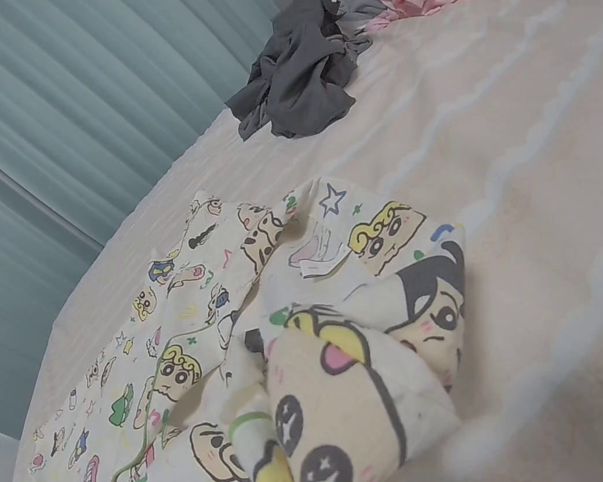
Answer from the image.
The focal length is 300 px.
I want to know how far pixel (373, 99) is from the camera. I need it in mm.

Approximately 330 millimeters.

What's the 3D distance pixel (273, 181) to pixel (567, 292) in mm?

Approximately 303 millimeters.

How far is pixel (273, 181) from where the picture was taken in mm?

Approximately 351 millimeters.

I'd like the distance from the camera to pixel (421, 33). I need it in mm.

Approximately 386 millimeters.

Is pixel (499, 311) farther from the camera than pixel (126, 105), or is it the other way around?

Pixel (126, 105).

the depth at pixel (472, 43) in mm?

Approximately 282 millimeters.

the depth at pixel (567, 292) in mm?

Approximately 96 millimeters.

